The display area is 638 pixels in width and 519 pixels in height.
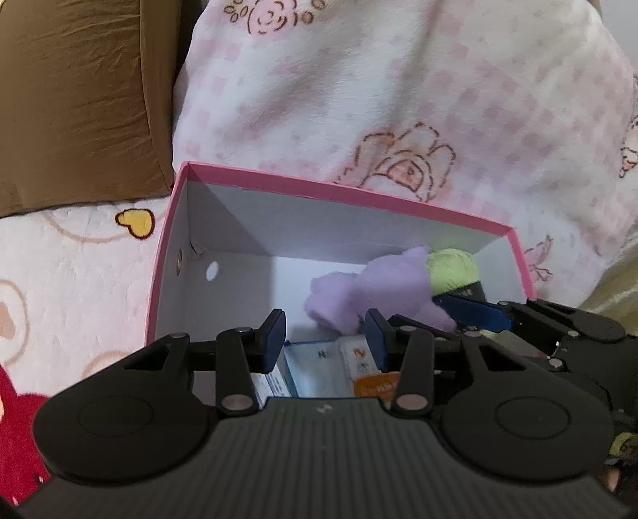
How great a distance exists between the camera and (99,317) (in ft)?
0.587

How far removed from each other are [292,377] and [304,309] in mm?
60

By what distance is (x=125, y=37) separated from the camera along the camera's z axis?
13.0 cm

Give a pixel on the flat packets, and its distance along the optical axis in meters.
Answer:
[343,367], 0.192 meters

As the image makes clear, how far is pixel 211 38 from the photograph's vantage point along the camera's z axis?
6.51 inches

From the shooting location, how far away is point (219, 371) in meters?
0.074

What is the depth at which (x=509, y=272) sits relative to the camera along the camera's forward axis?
9.58 inches

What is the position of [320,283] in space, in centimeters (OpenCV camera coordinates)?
(-0.1, 3.1, 24.7)

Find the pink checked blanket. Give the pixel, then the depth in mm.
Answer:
(398, 100), 189 mm

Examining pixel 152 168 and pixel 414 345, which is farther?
pixel 152 168

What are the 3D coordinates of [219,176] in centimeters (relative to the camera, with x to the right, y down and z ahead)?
(-5.9, -4.0, 16.0)

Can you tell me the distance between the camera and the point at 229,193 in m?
0.175

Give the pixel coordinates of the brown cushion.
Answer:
(79, 100)

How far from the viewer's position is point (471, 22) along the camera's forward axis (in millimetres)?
144

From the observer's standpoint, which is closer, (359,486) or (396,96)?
(359,486)

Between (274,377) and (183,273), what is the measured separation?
10.3cm

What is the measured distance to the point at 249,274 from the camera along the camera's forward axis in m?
0.247

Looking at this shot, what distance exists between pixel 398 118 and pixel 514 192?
15.2 cm

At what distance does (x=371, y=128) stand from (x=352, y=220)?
69 millimetres
